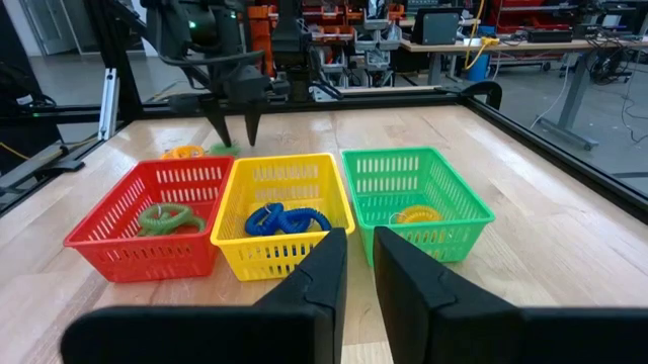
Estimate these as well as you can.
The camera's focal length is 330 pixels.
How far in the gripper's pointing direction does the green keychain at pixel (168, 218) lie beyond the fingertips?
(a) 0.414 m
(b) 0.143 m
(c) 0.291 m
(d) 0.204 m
(d) 0.204 m
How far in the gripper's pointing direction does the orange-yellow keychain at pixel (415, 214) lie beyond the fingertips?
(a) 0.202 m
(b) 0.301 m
(a) 0.202 m
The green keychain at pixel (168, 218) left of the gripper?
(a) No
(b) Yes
(b) Yes
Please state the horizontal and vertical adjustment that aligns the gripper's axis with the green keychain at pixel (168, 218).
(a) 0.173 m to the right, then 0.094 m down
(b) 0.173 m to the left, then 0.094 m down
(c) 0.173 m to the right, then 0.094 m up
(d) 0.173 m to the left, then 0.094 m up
(b) 0.173 m to the left, then 0.094 m down
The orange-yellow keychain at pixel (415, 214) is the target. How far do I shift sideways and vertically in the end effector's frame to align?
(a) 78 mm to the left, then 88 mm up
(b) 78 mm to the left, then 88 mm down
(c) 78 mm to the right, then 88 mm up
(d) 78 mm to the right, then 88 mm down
(d) 78 mm to the right, then 88 mm down
